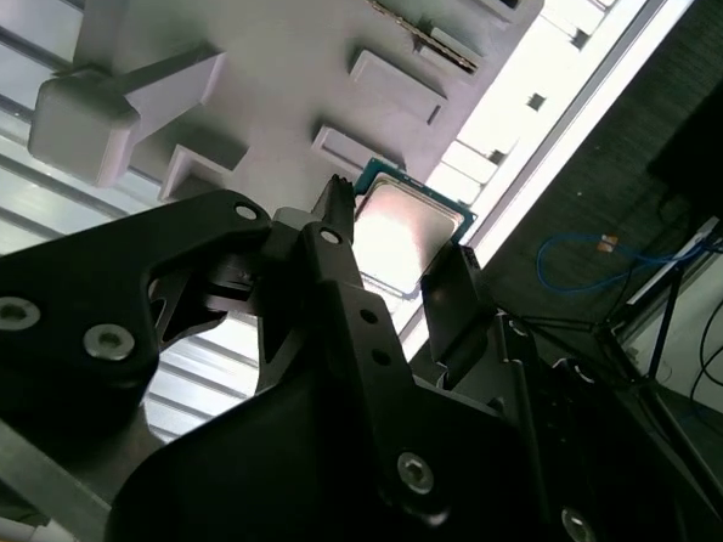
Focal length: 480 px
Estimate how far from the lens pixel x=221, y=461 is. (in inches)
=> 2.4
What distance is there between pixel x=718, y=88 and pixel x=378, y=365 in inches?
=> 53.2
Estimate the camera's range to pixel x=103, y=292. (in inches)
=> 2.8
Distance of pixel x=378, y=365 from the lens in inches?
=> 3.1
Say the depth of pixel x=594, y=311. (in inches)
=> 55.2
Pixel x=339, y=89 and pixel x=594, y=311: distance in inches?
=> 52.7
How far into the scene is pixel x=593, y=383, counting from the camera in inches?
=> 4.3
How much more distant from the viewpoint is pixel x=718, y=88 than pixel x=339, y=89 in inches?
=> 31.2
